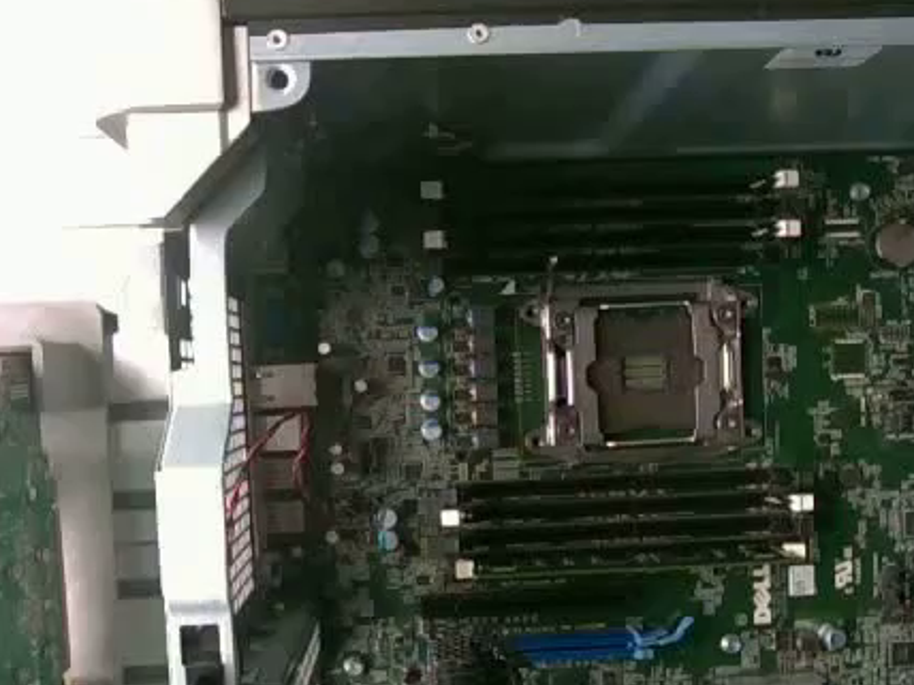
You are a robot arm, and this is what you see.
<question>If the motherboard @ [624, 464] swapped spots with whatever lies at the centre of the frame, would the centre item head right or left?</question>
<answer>Right</answer>
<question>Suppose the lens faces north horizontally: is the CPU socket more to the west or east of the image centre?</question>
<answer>East</answer>
